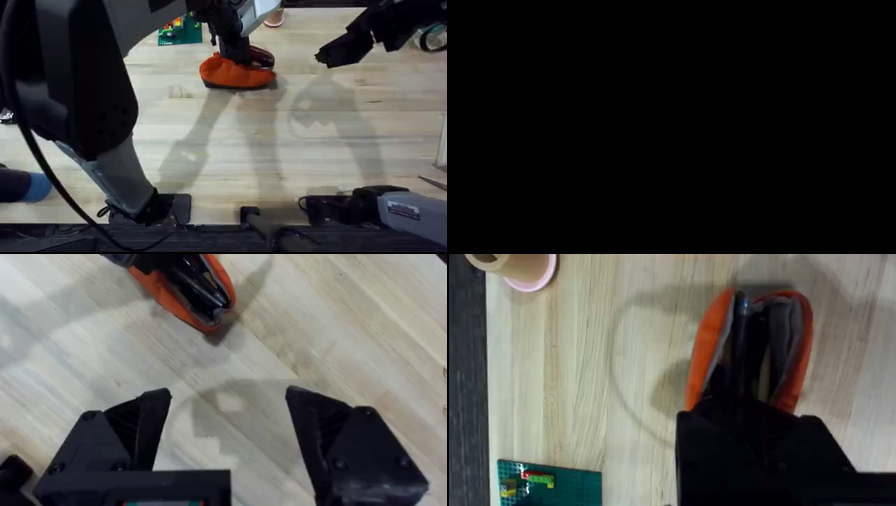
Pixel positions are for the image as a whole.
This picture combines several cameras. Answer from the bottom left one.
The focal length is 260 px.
How much distance separates the camera from the bag seen at (192, 285)?
38.2 centimeters
Range to point (29, 433)?
41.8 centimeters
Could you work out the distance between point (26, 462) and the bag seen at (192, 285)?
39.3 centimeters
What's the depth to point (182, 391)?
42.5 centimeters
the depth at point (115, 340)?
42.2 centimeters
From where this photo was taken, how far away is point (282, 359)?
42.9 centimeters
